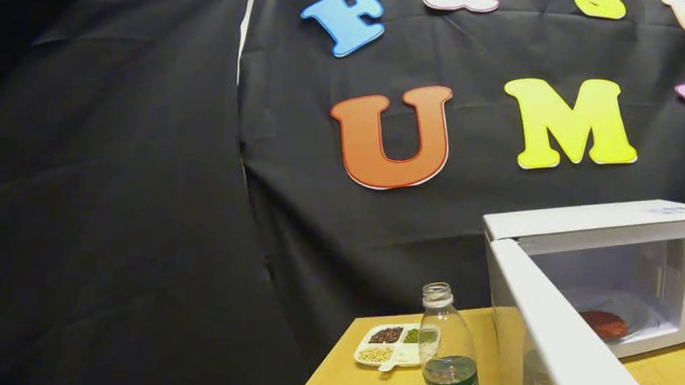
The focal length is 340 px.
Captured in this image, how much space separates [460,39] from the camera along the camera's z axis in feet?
2.75

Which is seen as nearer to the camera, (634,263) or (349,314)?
(634,263)

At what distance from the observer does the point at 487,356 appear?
0.43m

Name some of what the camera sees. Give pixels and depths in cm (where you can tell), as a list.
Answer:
- white microwave (632, 273): 43.1 cm
- clear plastic bottle (448, 352)

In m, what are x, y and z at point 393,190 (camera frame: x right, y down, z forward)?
(0.126, -0.004, 0.832)

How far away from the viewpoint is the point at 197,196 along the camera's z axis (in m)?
0.75

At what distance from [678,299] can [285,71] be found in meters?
1.08

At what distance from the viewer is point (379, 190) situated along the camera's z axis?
83.9 cm

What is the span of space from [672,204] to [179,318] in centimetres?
102.3

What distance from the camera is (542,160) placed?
2.450 ft

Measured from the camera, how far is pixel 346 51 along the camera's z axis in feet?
2.98

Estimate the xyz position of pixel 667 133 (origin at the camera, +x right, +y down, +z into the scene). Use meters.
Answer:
(0.858, -0.270, 0.605)

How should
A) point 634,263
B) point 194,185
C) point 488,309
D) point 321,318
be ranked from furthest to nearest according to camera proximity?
point 321,318 → point 194,185 → point 488,309 → point 634,263

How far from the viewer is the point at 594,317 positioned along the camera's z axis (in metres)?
0.37

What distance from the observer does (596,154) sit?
0.70 metres

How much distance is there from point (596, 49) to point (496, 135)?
18.98 inches

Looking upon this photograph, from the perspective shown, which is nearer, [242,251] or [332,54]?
[242,251]

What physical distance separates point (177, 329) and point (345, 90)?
767 mm
